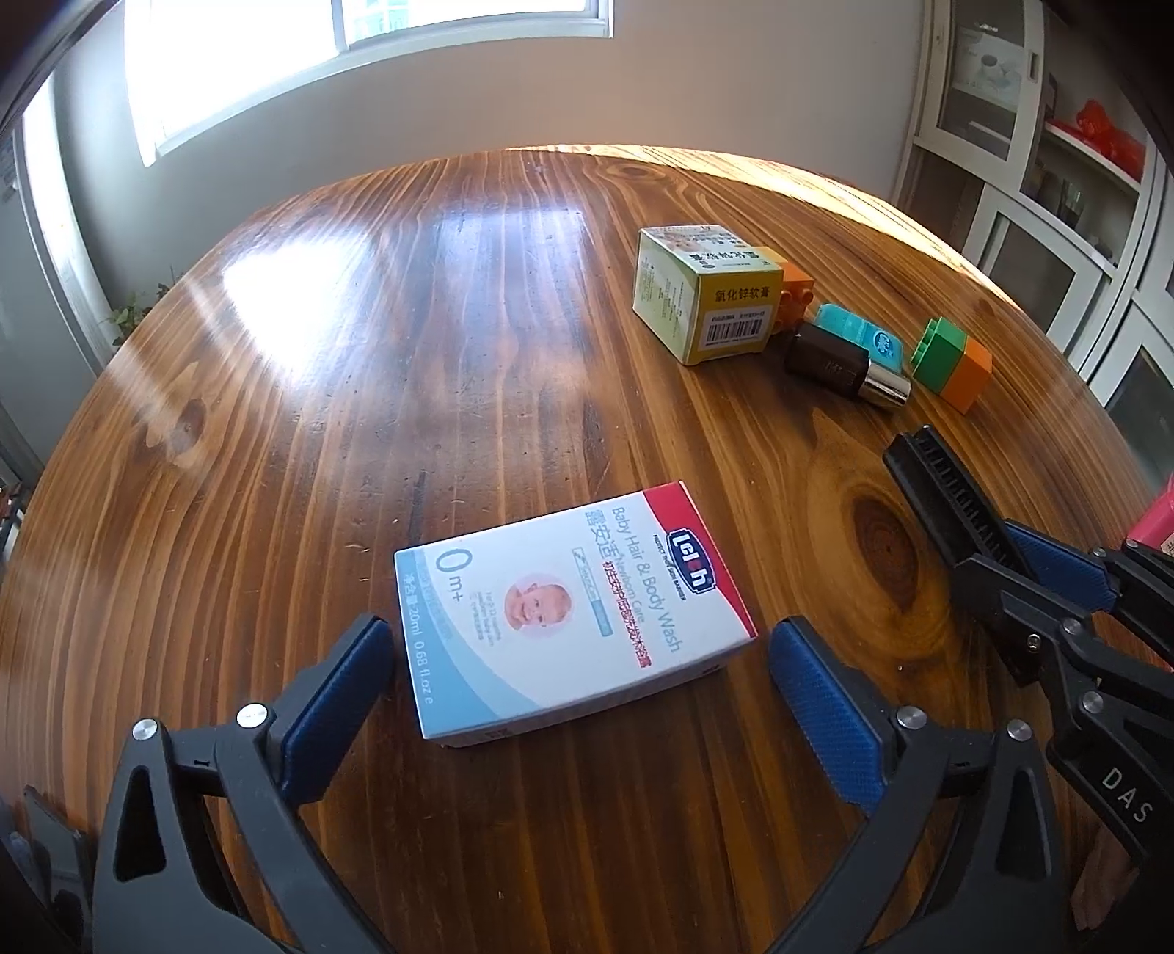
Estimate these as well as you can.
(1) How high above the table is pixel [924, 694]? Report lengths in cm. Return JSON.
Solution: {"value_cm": 0.0}
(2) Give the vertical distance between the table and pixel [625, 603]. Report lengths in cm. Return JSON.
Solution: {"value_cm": 2.5}
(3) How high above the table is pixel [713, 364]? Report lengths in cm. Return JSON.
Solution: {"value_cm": 0.0}
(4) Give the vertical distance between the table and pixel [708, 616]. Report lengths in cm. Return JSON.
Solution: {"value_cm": 2.4}
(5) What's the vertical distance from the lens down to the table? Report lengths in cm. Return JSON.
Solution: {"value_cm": 11.6}
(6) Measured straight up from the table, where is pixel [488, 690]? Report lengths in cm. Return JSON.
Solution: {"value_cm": 2.4}
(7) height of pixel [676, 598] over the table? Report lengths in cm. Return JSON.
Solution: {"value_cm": 2.5}
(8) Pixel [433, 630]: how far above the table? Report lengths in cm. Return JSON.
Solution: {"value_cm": 2.4}
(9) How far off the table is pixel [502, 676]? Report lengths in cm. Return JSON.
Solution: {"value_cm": 2.4}
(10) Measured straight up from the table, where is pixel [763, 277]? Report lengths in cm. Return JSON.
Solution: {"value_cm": 4.1}
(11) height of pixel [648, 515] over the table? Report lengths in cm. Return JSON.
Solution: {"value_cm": 2.5}
